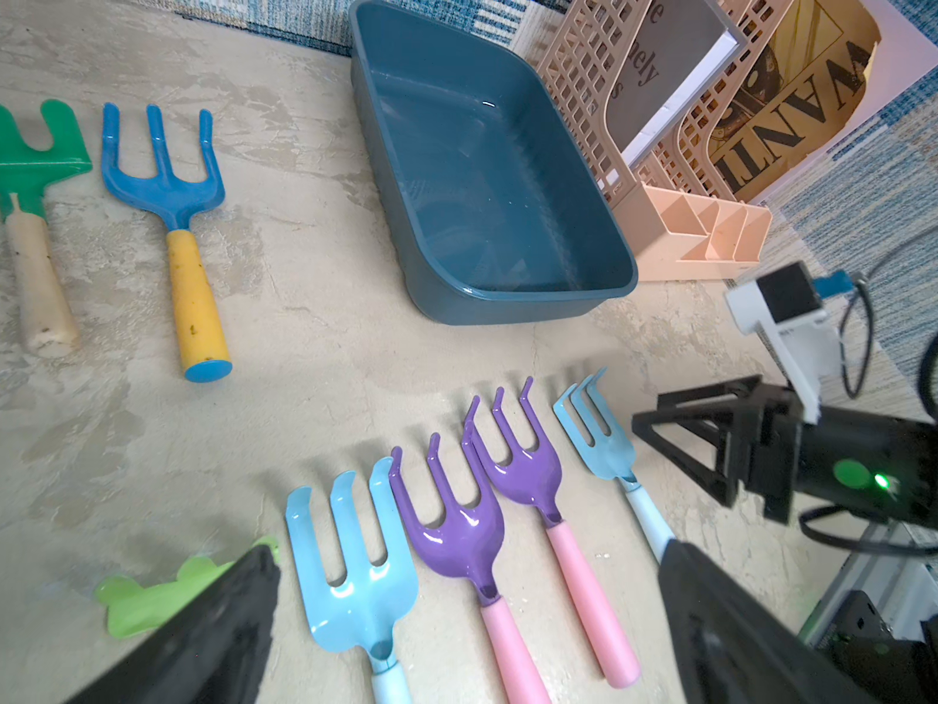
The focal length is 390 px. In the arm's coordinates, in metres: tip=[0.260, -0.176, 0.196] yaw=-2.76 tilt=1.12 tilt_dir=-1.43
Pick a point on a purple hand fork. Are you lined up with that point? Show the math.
Purple hand fork: pixel (460, 546)
Spot straight below the gripper: (345, 601)
Gap right in the picture ≈ 0.069 m
Gap up in the picture ≈ 0.030 m
Picture right, in the arm's axes = (cos(yaw), sin(yaw)) = (cos(-2.76), sin(-2.76)) = (-0.928, -0.372)
Picture up, in the arm's axes = (-sin(yaw), cos(yaw)) = (0.372, -0.928)
Move = gap right × picture right + gap up × picture up = 0.069 × (-0.928, -0.372) + 0.030 × (0.372, -0.928) = (-0.053, -0.054) m
New position = tip + move = (0.260, -0.176) + (-0.053, -0.054) = (0.207, -0.230) m
Length of the move = √((-0.053)² + (-0.054)²) = 0.076 m
Lined up (within 0.02 m)? 0.076 ≥ 0.02, so no
